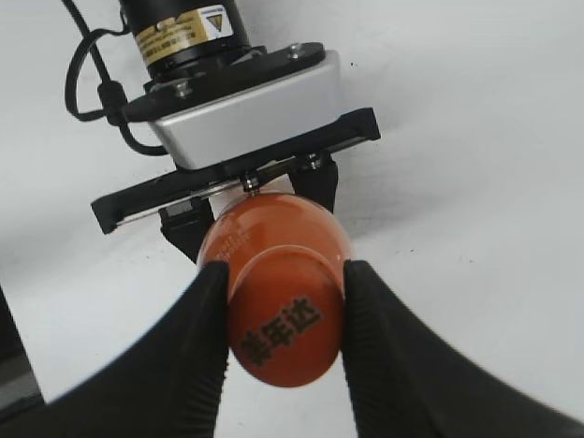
**please estimate depth for point (424, 141)**
I'd estimate 352 mm.

**How far away from the viewer does point (231, 129) sit?**
167 mm.

**distance camera point (291, 430)**
The camera is 360 mm from point (291, 430).

**Hey, which is nearer the camera, point (571, 36) or point (217, 387)?**
point (217, 387)

**What distance is point (77, 239) from the camera at?**
It's roughly 338 mm from the lens.

